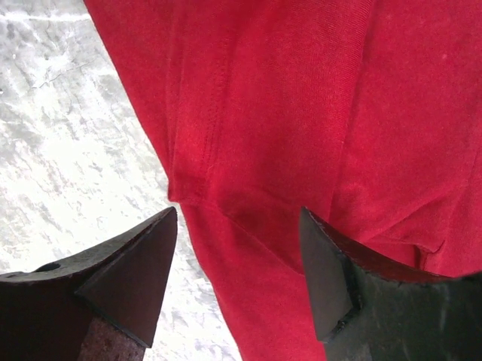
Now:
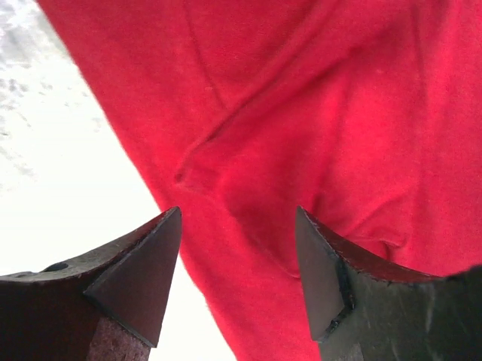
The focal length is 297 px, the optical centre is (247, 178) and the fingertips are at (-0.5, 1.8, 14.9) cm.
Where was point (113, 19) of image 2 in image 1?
out of view
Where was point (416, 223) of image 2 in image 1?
[455, 229]
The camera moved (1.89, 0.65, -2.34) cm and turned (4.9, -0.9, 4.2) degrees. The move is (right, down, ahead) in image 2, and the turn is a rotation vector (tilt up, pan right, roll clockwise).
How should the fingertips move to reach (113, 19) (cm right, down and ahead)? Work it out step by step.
Match in image 1: out of view, so can't triangulate
Depth by eye ≈ 17.6 cm
Right of the camera ≈ -8.0 cm
Down from the camera ≈ -9.6 cm
From the fingertips = (right, down, depth) − fingertips = (-8.0, -9.6, 17.6) − (-0.5, 1.8, 14.9) = (-7.5, -11.4, 2.7) cm
Between the fingers? no
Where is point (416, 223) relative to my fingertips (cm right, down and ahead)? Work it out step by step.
Match in image 1: (455, 229)
Lens distortion: small
Corrected for the turn = (455, 229) rotated by (-4.9, 0.9, -4.2) degrees = (470, 240)
Parallax in x = 470 − 416 = 54 px
Pixels from centre = 470 − 247 = 223 px
Depth = (focal length × move right − pixels from centre × move ahead) ÷ parallax = (297 × 1.89 − 223 × (-2.34)) ÷ 54 = (561.33 − (-521.82)) ÷ 54 = 1083.15 ÷ 54 = 20.1 cm
Right of the camera ≈ 11.7 cm
Down from the camera ≈ 3.1 cm
From the fingertips = (right, down, depth) − fingertips = (11.7, 3.1, 20.1) − (-0.5, 1.8, 14.9) = (12.2, 1.3, 5.2) cm
Between the fingers? no
